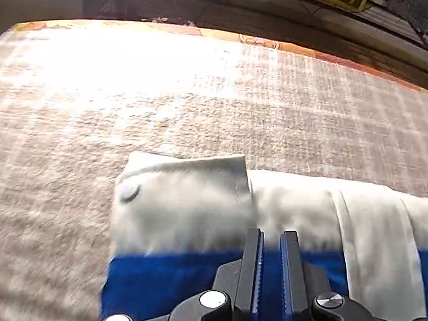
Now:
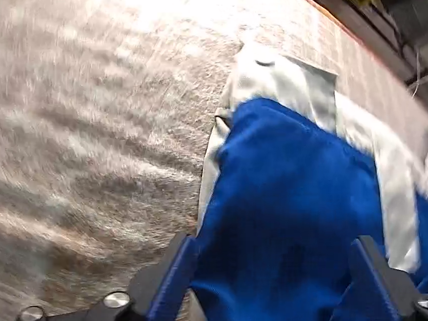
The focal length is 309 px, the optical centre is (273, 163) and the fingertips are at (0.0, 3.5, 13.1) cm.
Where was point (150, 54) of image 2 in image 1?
[59, 205]
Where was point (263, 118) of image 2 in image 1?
[117, 288]
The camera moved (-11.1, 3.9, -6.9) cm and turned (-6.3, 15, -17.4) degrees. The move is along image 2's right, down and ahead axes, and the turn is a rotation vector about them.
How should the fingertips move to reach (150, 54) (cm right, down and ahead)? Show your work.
Match in image 1: (59, 205)
Lens distortion: too large to triangulate
Estimated depth ≈ 21.1 cm
Right of the camera ≈ -9.3 cm
Down from the camera ≈ -8.2 cm
Offset = (right, down, depth) − fingertips = (-9.3, -8.2, 21.1) − (0.0, 3.5, 13.1) = (-9.3, -11.7, 8.0) cm
Is that point where the fingertips would close? no
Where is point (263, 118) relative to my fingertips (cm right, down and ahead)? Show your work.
Match in image 1: (117, 288)
Lens distortion: too large to triangulate
Estimated depth ≈ 18.1 cm
Right of the camera = (x − centre x) × depth ÷ focal length = (263 − 273) × 18.1 ÷ 309 = -0.6 cm
Down from the camera = (y − centre y) × depth ÷ focal length = (118 − 163) × 18.1 ÷ 309 = -2.6 cm
Offset = (right, down, depth) − fingertips = (-0.6, -2.6, 18.1) − (0.0, 3.5, 13.1) = (-0.6, -6.1, 5.0) cm
Is that point where the fingertips would close? no
